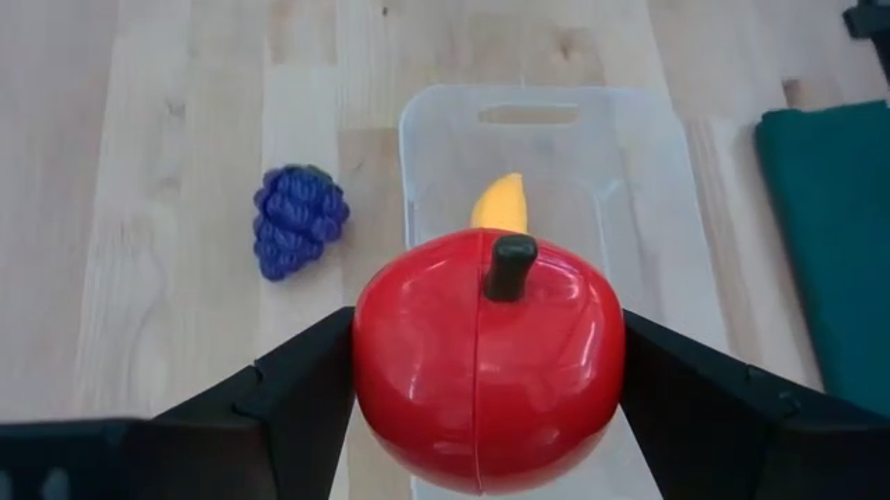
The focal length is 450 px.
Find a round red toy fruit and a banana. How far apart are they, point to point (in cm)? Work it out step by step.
Round red toy fruit: pixel (490, 325), depth ≈ 7.9 cm
Banana: pixel (498, 210), depth ≈ 23.8 cm
Offset in the image plane ≈ 4.0 cm
Depth offset = 23.8 − 7.9 = 15.9 cm
Straight-line distance = √(offset in the image plane² + depth offset²) = √(4.0² + 15.9²) = 16.4 cm
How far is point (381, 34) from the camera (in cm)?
29.5
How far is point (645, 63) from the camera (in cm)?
31.1
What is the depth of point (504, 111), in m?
0.29
